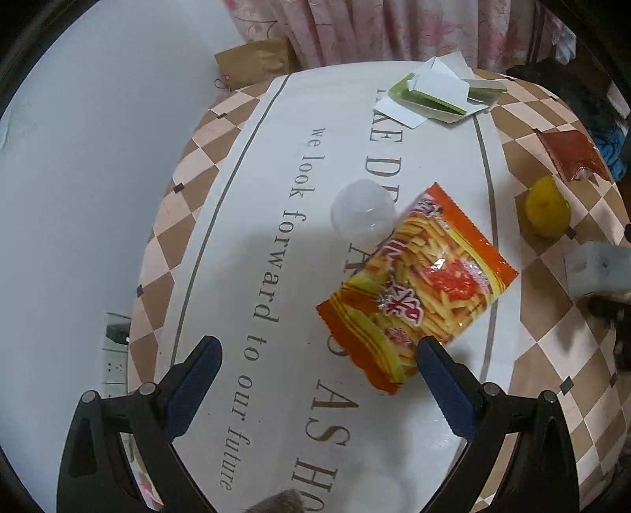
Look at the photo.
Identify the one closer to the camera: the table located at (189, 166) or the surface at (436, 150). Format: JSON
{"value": "surface at (436, 150)"}
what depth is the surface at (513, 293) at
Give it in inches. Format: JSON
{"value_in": 4.7}
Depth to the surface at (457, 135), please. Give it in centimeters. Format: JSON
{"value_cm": 16.7}
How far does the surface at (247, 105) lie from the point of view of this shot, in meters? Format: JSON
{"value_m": 0.263}
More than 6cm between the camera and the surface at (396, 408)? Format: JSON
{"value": true}
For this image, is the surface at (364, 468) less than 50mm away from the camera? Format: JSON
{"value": false}
